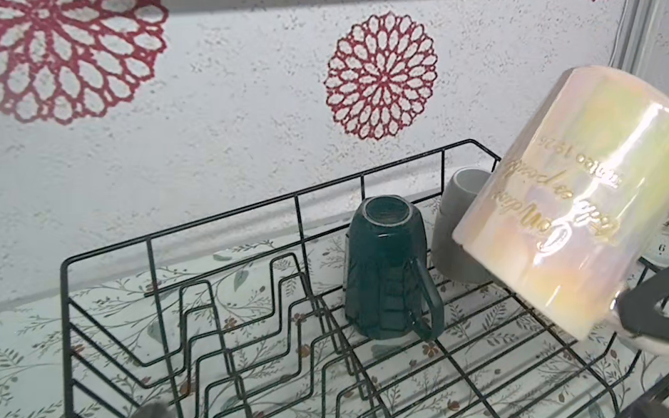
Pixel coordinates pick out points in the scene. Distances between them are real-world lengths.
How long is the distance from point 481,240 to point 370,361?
0.297m

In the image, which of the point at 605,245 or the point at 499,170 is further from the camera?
the point at 499,170

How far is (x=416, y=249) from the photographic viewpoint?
42.6 cm

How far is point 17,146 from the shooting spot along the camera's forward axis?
1.674 feet

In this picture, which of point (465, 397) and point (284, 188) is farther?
point (284, 188)

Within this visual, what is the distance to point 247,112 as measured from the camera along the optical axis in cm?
57.2

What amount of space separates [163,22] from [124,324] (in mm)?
285

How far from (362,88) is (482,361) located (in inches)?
13.33

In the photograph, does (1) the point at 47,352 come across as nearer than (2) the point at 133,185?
Yes

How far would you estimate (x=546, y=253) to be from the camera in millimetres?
188

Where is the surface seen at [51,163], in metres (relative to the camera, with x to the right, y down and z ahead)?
(-0.272, -0.046, 0.529)

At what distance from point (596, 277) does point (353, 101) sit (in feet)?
1.523

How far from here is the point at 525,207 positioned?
194mm

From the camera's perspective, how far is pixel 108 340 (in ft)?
1.721

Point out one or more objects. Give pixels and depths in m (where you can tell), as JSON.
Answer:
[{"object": "dark teal mug", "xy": [386, 266], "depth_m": 0.431}, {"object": "tall pink mug", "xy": [578, 207], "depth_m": 0.184}, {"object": "black wire dish rack", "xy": [267, 349]}, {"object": "grey mug", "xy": [455, 207]}]

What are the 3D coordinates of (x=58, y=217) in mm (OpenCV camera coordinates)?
(-277, 4, 559)

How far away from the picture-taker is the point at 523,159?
20.1 centimetres

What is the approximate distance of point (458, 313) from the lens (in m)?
0.510
